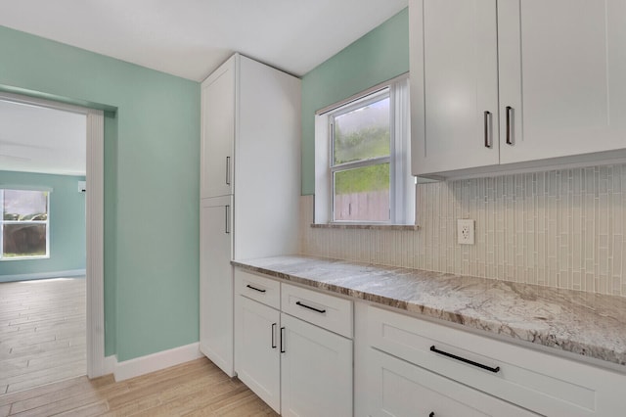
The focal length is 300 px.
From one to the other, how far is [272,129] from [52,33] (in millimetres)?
1540

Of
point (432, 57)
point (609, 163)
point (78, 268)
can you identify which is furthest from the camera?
point (78, 268)

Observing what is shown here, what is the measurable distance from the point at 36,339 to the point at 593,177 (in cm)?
457

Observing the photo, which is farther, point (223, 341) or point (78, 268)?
point (78, 268)

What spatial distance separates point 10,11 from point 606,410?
10.3 feet

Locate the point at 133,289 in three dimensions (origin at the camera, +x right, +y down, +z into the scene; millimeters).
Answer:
(-1401, 630, 2369)

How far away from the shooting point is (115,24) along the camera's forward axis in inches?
75.0

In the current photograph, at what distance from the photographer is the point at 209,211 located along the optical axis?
2498mm

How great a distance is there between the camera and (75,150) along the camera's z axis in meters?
4.73

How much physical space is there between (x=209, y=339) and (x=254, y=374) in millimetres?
719

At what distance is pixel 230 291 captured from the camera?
2.21 meters

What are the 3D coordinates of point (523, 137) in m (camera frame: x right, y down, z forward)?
(0.75, -0.25, 1.08)

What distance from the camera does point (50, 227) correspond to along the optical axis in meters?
6.88

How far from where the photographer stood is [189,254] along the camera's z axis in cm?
262

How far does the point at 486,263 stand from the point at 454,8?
3.72 feet

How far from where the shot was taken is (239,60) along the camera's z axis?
2229 mm

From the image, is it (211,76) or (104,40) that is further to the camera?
(211,76)

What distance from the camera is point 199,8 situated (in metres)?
1.76

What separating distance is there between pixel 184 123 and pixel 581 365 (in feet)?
9.20

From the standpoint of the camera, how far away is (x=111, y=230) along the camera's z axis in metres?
2.39

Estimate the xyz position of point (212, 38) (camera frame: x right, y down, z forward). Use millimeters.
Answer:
(-681, -1152, 2061)

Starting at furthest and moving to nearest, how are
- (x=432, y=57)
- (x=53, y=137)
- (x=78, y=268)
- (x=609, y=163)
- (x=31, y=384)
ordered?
1. (x=78, y=268)
2. (x=53, y=137)
3. (x=31, y=384)
4. (x=432, y=57)
5. (x=609, y=163)
